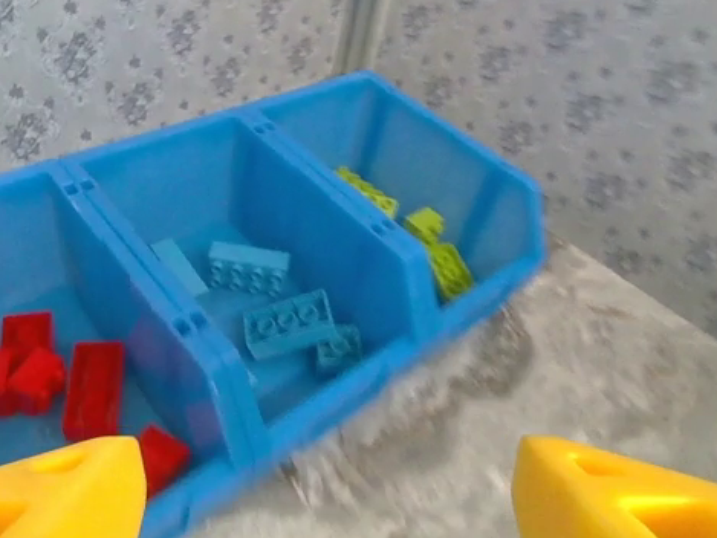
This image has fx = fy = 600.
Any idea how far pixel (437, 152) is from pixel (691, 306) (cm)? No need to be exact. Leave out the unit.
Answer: 33
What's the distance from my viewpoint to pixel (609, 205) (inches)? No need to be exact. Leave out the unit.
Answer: 26
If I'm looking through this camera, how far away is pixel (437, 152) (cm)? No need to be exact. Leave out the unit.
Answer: 54
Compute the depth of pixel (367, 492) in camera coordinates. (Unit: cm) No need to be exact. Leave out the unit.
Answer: 40
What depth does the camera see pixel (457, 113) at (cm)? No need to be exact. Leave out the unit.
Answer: 74
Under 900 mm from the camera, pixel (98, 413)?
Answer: yes
